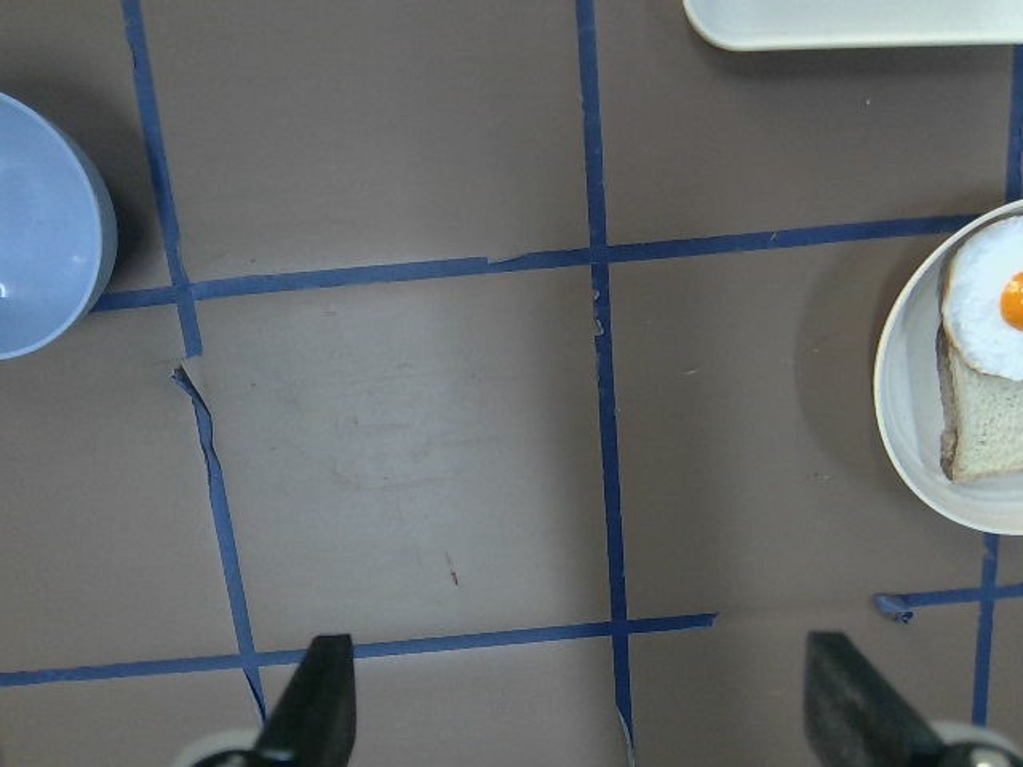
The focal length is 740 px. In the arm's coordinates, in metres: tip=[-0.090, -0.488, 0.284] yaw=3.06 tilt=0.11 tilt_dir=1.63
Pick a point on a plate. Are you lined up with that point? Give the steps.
Plate: at (907, 395)
Where the gripper would land: (529, 380)
Error right in the picture ≈ 0.222 m
Error up in the picture ≈ -0.009 m
Picture right, in the arm's axes = (cos(yaw), sin(yaw)) = (cos(3.06), sin(3.06)) = (-0.997, 0.082)
Picture up, in the arm's axes = (-sin(yaw), cos(yaw)) = (-0.082, -0.997)
Move = error right × picture right + error up × picture up = 0.222 × (-0.997, 0.082) + (-0.009) × (-0.082, -0.997) = (-0.221, 0.027) m
Goal = tip + move = (-0.090, -0.488) + (-0.221, 0.027) = (-0.311, -0.461) m
Distance to move = √((-0.221)² + 0.027²) = 0.223 m
Lined up (within 0.02 m)? 0.223 ≥ 0.02, so no
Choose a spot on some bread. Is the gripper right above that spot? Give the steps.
Bread: at (982, 440)
Where the gripper would land: (529, 380)
Error right in the picture ≈ 0.267 m
Error up in the picture ≈ -0.035 m
Picture right, in the arm's axes = (cos(yaw), sin(yaw)) = (cos(3.06), sin(3.06)) = (-0.997, 0.082)
Picture up, in the arm's axes = (-sin(yaw), cos(yaw)) = (-0.082, -0.997)
Move = error right × picture right + error up × picture up = 0.267 × (-0.997, 0.082) + (-0.035) × (-0.082, -0.997) = (-0.263, 0.057) m
Goal = tip + move = (-0.090, -0.488) + (-0.263, 0.057) = (-0.353, -0.431) m
Distance to move = √((-0.263)² + 0.057²) = 0.269 m
Lined up (within 0.02 m)? 0.269 ≥ 0.02, so no
